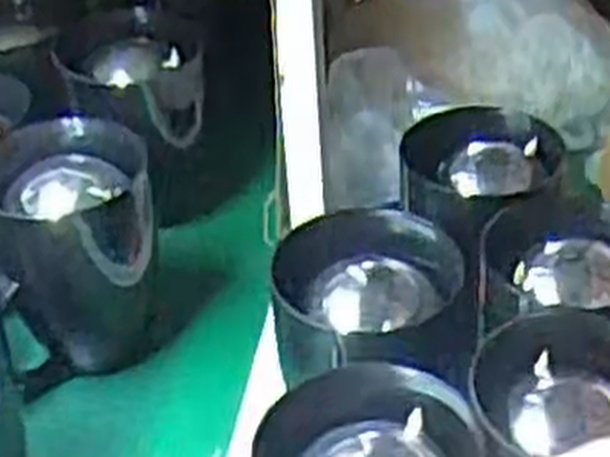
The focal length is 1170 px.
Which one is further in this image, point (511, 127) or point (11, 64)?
point (11, 64)

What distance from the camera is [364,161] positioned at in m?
1.006

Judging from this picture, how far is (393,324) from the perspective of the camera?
757 mm

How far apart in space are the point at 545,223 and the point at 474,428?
0.205m

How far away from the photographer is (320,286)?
79.0 centimetres

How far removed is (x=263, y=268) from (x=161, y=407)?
187 millimetres

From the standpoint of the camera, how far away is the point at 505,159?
0.905m

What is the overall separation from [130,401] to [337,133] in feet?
0.899

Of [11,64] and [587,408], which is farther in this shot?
[11,64]

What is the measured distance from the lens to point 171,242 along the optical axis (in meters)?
1.075

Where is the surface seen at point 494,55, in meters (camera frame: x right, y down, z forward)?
(0.186, -0.170, 1.135)

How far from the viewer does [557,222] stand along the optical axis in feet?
2.719

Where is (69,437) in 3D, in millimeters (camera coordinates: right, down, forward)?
(-177, 159, 926)

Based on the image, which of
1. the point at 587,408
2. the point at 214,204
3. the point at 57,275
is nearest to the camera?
the point at 587,408

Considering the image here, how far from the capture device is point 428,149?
2.920ft

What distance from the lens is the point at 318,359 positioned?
0.774 metres

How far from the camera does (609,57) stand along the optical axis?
1189 mm

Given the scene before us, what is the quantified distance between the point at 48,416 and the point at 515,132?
0.426m

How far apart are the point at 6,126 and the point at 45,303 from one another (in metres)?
0.150

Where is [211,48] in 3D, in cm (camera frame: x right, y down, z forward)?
(-9.0, -17.5, 114.6)

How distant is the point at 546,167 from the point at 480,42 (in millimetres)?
266

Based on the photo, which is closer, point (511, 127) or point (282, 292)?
point (282, 292)

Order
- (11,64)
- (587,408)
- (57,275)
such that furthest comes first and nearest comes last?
(11,64)
(57,275)
(587,408)
